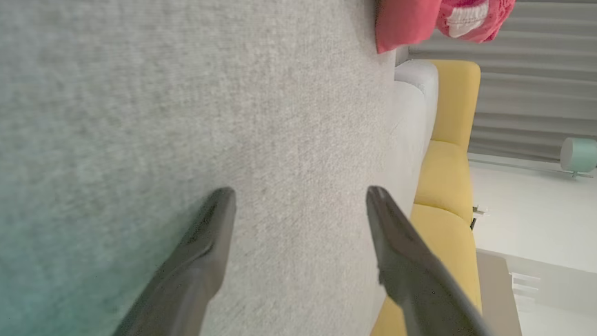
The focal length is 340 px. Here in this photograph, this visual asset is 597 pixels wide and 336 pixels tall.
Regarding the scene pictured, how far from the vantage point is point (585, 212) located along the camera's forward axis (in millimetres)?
2326

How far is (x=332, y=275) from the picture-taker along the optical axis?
0.203 m

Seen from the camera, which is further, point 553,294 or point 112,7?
point 553,294

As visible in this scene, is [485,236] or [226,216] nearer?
[226,216]

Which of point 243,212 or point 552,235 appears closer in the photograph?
point 243,212

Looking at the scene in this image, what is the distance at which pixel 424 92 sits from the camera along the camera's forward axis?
5.592 feet

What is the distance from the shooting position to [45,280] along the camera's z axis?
60 millimetres

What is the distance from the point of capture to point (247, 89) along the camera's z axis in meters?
0.101

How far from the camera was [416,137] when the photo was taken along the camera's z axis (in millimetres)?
1063

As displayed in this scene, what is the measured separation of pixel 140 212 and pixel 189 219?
0.016 metres

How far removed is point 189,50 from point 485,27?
19.2cm

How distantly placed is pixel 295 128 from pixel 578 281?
2271 mm

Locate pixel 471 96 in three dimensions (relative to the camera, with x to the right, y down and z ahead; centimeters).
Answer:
(136.4, -56.2, 265.7)

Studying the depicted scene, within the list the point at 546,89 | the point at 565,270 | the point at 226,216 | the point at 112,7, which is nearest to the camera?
the point at 112,7

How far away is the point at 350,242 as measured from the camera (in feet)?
0.752

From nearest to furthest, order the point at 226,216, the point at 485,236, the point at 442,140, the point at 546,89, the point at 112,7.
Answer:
1. the point at 112,7
2. the point at 226,216
3. the point at 485,236
4. the point at 442,140
5. the point at 546,89

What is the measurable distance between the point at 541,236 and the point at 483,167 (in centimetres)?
121.7

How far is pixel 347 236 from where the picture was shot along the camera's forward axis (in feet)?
0.722

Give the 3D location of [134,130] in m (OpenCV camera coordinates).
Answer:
(-0.035, -0.008, 0.071)

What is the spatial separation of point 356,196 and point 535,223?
2481mm

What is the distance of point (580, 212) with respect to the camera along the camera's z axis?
232.5 cm

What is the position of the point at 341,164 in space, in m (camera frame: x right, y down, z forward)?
(0.024, -0.002, 0.187)

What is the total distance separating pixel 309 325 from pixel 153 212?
13.3cm
